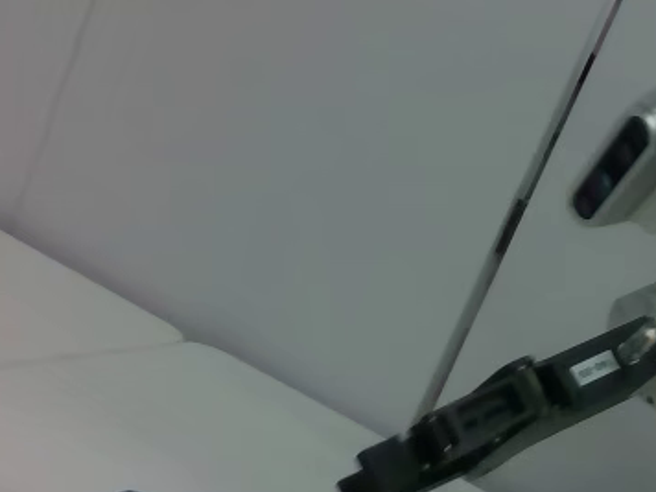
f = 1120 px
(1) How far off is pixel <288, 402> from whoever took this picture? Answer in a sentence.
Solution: In camera coordinates, pixel <288, 402> has a depth of 812 mm.
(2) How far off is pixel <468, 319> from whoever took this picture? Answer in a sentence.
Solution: In camera coordinates, pixel <468, 319> has a depth of 827 mm.
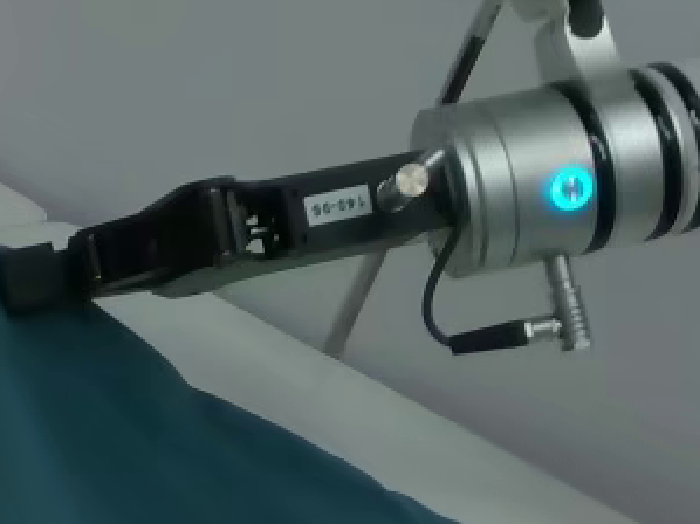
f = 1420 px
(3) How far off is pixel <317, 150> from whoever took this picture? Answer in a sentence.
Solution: In camera coordinates, pixel <317, 150> has a depth of 847 mm.
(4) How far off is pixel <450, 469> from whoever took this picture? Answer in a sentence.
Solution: In camera coordinates, pixel <450, 469> has a depth of 744 mm.
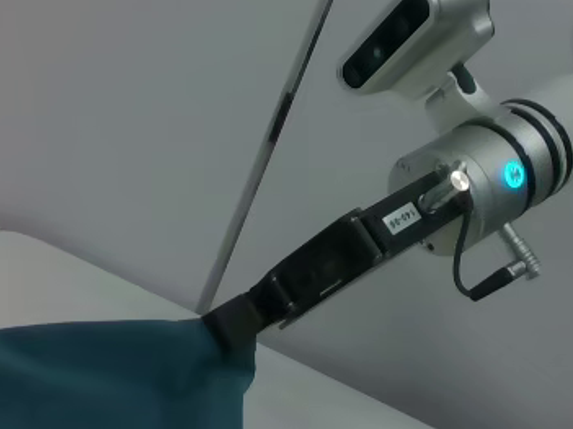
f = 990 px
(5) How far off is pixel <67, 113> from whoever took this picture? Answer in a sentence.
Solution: In camera coordinates, pixel <67, 113> has a depth of 871 mm.
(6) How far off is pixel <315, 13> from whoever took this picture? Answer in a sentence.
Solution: In camera coordinates, pixel <315, 13> has a depth of 828 mm.
